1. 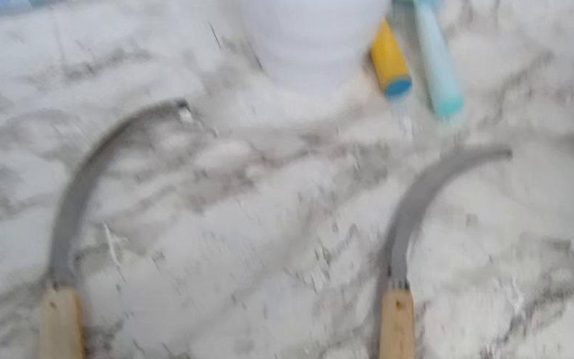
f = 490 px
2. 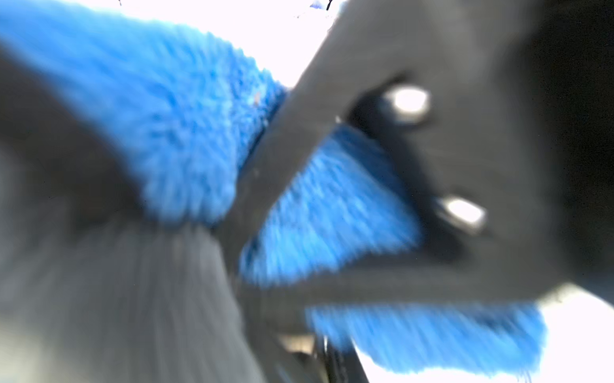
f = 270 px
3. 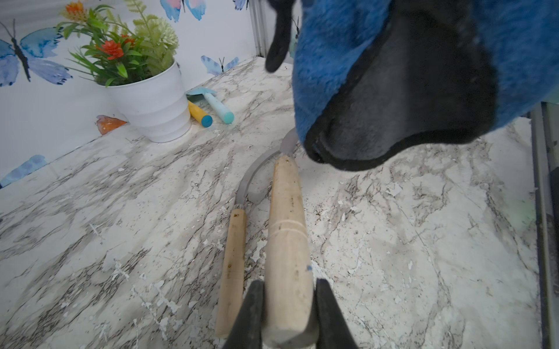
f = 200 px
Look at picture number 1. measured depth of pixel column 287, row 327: 31.2 centimetres
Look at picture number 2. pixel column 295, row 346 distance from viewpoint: 6.7 centimetres
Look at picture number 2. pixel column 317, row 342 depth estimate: 6.8 centimetres
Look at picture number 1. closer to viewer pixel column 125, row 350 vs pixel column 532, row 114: Pixel column 125, row 350
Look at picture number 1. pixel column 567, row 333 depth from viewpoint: 31.1 centimetres
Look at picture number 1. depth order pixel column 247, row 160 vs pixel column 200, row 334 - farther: Pixel column 247, row 160
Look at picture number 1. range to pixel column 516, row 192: 37.0 centimetres
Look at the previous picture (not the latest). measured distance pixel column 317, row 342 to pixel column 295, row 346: 0.5 centimetres
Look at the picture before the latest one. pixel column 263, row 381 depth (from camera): 4.8 centimetres
